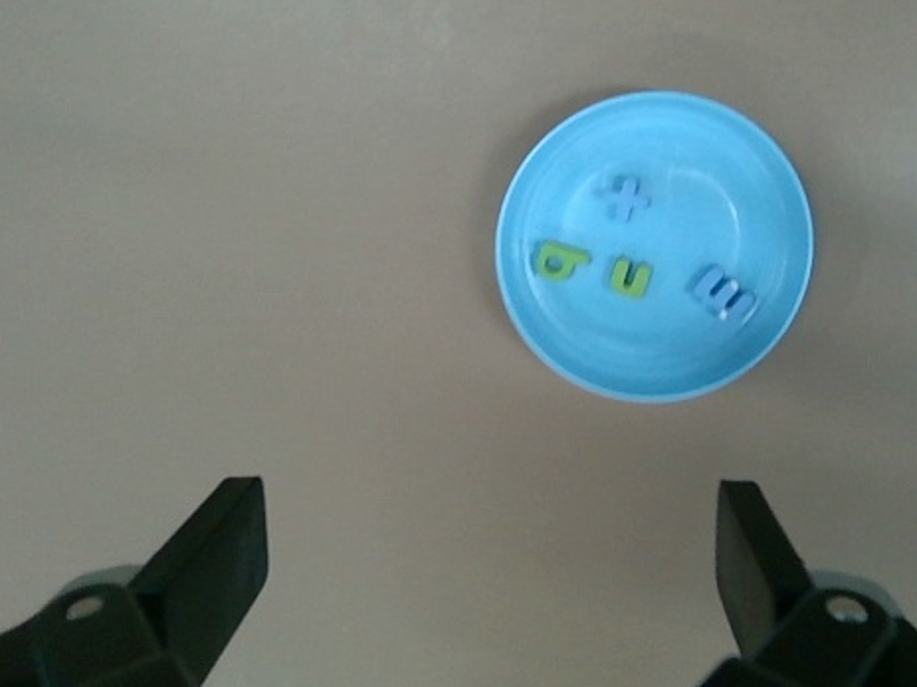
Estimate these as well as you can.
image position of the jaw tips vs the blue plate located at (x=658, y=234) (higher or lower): lower
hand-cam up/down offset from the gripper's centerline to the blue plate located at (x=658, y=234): 3.2 cm up
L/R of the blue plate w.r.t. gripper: right
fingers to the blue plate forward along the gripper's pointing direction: 34.6 cm
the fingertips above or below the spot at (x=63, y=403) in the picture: below
